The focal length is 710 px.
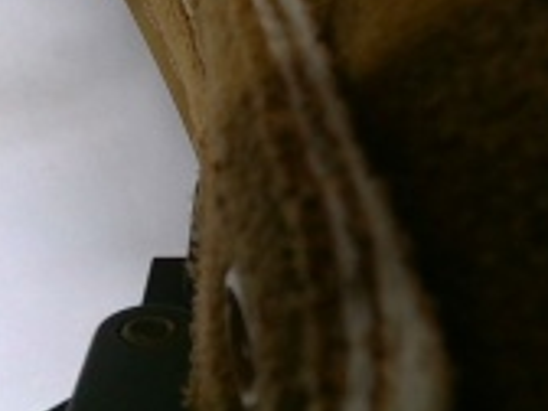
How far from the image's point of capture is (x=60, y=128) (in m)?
0.170

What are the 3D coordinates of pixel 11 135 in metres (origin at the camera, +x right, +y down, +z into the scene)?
(-0.064, -0.017, 0.169)

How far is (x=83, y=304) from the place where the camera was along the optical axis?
0.181 metres

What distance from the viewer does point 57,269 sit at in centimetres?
17.8

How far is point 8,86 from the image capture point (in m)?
0.166

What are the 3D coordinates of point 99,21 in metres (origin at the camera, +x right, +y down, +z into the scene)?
(-0.041, -0.044, 0.165)

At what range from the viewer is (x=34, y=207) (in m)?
0.174

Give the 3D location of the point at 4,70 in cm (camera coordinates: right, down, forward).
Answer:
(-6.4, -3.2, 16.5)

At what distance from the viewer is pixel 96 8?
164 millimetres

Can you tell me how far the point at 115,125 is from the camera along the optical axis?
17.1 centimetres

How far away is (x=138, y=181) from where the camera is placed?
174 mm

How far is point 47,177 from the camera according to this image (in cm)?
17.2
